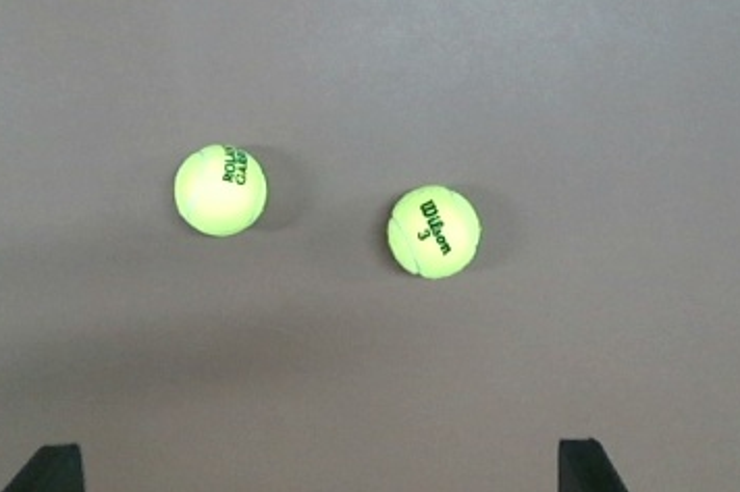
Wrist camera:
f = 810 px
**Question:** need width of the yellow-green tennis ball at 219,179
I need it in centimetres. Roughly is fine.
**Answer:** around 6 centimetres

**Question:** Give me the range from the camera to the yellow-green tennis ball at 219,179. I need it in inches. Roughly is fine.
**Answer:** around 22 inches

